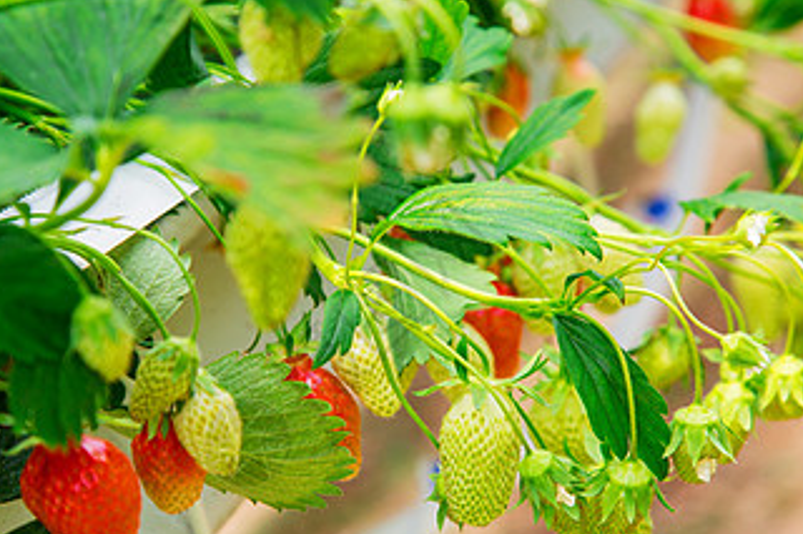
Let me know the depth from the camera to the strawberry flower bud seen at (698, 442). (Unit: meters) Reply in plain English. The distance between the lens and the strawberry flower bud seen at (698, 442) is 0.467 metres.
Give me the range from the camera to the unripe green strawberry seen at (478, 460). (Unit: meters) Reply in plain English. Seen from the camera, the unripe green strawberry seen at (478, 460) lies at a depth of 0.472 metres.
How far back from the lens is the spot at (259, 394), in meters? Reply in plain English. The camera sees the spot at (259, 394) at a depth of 0.476 metres.
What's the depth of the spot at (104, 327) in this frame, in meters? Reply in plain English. The spot at (104, 327) appears at a camera distance of 0.381 metres.
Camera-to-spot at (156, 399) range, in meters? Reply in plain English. The estimated depth of the spot at (156, 399) from the camera is 0.446 metres.
